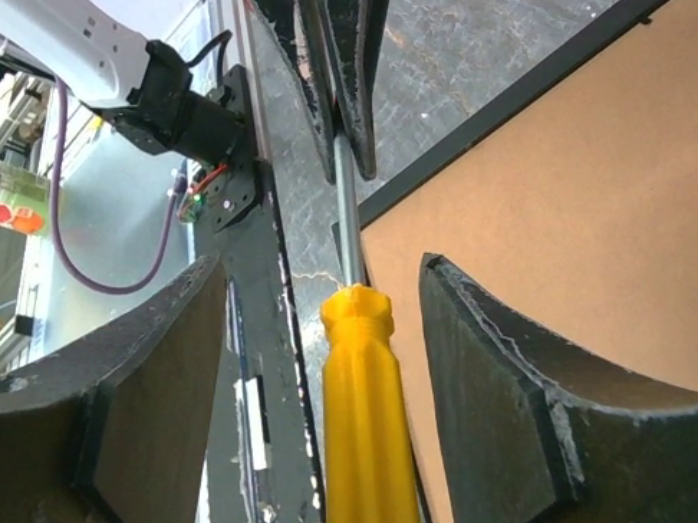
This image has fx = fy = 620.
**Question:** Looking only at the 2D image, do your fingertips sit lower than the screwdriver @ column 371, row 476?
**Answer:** no

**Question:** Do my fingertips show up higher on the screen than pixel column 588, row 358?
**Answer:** yes

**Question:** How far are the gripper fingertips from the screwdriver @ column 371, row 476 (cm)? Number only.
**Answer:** 5.4

